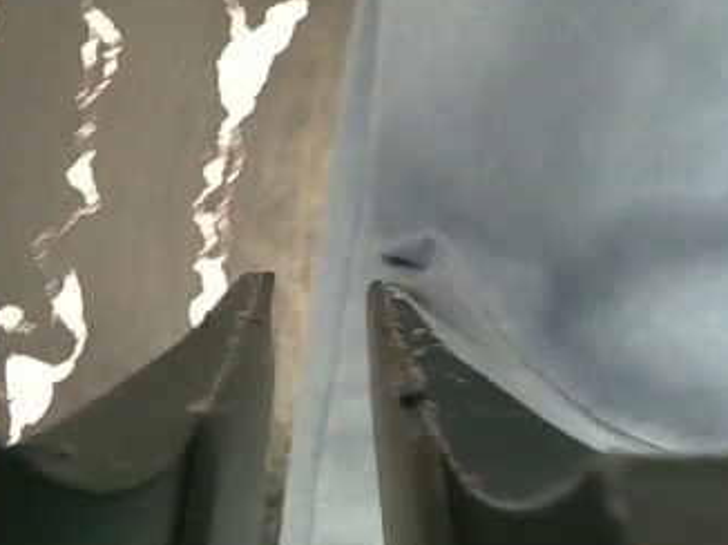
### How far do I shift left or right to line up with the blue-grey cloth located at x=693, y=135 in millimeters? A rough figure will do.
68mm to the right

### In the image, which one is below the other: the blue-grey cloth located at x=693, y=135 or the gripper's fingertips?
the gripper's fingertips

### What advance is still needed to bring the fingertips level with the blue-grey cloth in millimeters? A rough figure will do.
29mm

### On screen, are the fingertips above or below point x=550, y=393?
above

